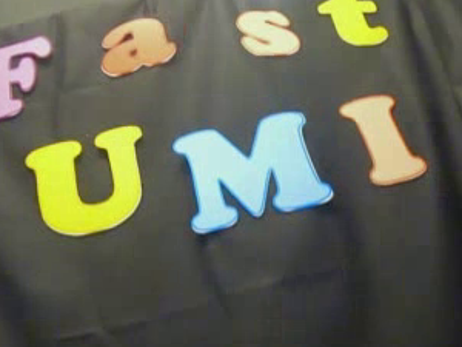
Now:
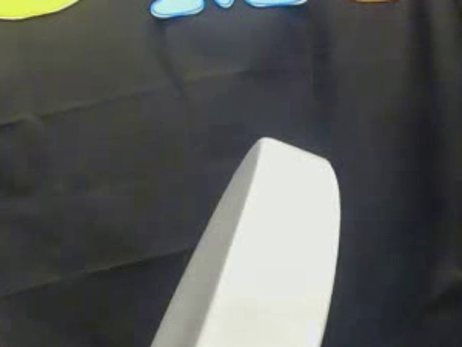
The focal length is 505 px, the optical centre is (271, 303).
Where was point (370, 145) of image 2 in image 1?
[410, 337]
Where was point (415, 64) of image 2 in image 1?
[449, 236]
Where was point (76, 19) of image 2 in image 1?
[129, 233]
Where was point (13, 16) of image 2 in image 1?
[75, 232]
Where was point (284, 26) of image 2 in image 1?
[314, 226]
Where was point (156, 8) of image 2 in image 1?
[196, 223]
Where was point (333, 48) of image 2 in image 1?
[364, 241]
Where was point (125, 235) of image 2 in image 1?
out of view
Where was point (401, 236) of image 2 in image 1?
out of view
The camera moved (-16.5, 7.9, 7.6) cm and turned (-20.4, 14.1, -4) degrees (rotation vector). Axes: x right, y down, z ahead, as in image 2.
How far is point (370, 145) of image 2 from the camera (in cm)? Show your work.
In image 1: (410, 337)
Lens distortion: too large to triangulate
Estimated depth: about 103.0 cm
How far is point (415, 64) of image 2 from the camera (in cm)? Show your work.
In image 1: (449, 236)
Lens distortion: too large to triangulate
Estimated depth: about 103.2 cm
